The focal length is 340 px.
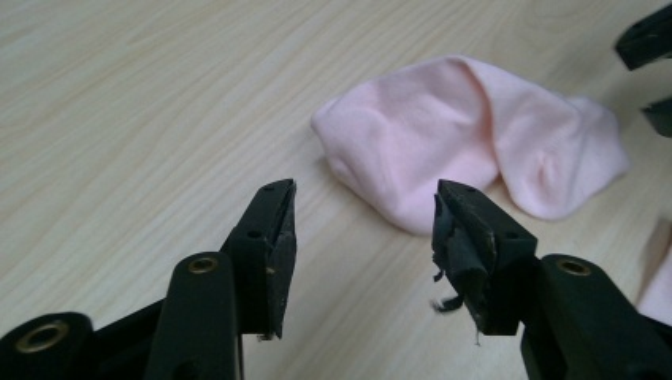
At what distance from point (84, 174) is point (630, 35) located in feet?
0.927

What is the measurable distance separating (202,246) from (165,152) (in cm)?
5.8

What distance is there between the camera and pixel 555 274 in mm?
67

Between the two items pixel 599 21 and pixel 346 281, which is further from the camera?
pixel 599 21

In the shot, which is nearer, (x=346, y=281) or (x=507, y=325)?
(x=507, y=325)

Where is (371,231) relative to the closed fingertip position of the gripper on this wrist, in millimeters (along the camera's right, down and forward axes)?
(8, 14, 56)

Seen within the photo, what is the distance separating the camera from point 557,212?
17.3cm

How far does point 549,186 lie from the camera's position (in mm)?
171

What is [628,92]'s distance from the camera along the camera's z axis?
213 millimetres

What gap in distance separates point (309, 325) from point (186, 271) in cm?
9.5

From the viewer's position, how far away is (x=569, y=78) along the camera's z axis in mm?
217

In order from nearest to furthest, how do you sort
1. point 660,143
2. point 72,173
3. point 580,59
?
point 72,173 < point 660,143 < point 580,59

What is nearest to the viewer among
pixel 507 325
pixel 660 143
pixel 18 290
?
pixel 507 325

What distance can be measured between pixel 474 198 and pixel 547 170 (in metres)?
0.106

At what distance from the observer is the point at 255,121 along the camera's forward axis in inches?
7.66

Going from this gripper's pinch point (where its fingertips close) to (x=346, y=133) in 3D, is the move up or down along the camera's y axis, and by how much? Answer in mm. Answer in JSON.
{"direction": "up", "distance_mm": 33}

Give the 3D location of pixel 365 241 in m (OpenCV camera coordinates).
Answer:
(0.015, 0.025, 0.167)

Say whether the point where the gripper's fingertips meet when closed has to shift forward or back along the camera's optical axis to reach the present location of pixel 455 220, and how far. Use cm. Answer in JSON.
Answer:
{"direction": "back", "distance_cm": 2.1}

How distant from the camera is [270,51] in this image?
21.8 centimetres

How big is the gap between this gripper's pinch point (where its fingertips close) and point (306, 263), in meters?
0.061

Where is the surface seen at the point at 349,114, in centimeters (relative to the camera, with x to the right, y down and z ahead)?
(0.7, -3.5, 16.3)

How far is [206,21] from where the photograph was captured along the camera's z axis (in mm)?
228

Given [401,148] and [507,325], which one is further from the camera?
[401,148]

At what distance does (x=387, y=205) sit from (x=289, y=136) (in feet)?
0.226

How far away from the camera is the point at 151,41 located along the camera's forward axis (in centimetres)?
21.8

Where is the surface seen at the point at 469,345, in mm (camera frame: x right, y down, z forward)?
(59, 68, 149)

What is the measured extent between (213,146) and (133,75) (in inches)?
2.94
